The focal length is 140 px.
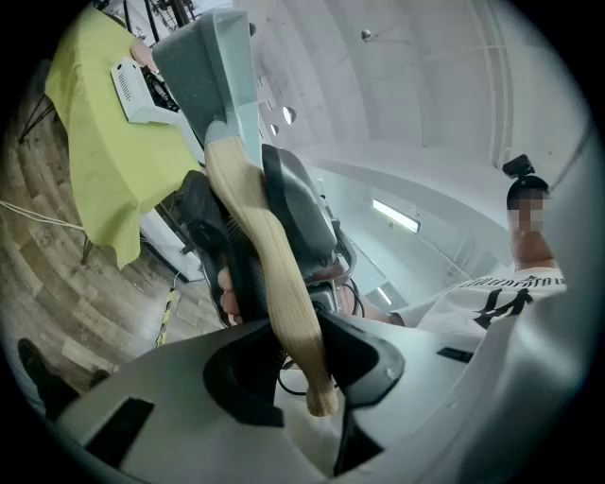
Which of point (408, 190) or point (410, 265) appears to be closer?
point (408, 190)

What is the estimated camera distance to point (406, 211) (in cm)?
225.7

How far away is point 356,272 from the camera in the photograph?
2953 mm

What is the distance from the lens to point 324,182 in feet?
12.690

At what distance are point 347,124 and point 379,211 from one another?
2681 millimetres

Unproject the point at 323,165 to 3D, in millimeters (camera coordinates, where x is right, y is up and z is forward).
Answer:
(417, 1530, 2654)

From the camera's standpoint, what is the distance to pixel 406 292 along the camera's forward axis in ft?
7.342

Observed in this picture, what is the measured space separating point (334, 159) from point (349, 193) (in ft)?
6.141

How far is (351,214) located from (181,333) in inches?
180.05

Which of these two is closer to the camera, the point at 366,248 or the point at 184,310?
the point at 184,310

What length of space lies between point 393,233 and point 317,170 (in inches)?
98.64

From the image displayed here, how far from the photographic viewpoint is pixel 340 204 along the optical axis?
4.352 metres

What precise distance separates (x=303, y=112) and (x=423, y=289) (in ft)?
22.780

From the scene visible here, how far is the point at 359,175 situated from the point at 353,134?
9.023 feet

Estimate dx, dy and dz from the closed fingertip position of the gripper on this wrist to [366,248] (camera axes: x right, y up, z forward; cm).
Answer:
(152.2, -9.9, 317.0)

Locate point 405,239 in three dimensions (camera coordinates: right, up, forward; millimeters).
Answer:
(2166, 47, 2657)

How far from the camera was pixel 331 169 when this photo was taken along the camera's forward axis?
2.419 m

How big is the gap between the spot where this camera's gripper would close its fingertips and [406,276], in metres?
3.164

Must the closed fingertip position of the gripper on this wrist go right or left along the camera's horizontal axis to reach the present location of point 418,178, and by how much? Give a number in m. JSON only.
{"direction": "right", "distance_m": 1.021}

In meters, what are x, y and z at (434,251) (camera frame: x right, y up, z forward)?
(2.321, -0.179, 1.996)

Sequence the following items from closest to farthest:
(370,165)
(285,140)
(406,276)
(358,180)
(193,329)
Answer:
(193,329), (370,165), (358,180), (406,276), (285,140)

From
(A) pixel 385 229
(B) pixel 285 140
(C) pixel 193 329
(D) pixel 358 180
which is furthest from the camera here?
(B) pixel 285 140

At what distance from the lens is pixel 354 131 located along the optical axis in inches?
127.42

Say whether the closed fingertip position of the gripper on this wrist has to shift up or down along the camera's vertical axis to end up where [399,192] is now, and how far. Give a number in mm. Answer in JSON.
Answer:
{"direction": "up", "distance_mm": 543}

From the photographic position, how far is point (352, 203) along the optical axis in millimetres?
4132

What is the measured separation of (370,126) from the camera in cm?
262.8

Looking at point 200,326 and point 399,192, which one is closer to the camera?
point 200,326
